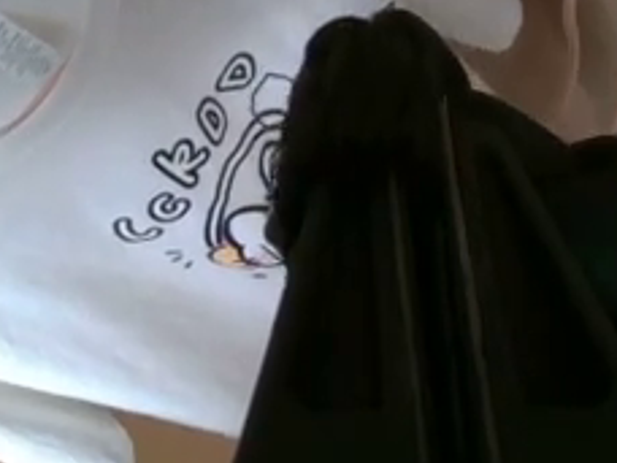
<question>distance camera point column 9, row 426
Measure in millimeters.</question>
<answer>631 mm.</answer>
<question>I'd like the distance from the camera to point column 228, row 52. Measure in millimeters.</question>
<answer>604 mm.</answer>
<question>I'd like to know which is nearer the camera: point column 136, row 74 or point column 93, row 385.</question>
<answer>Point column 136, row 74.</answer>
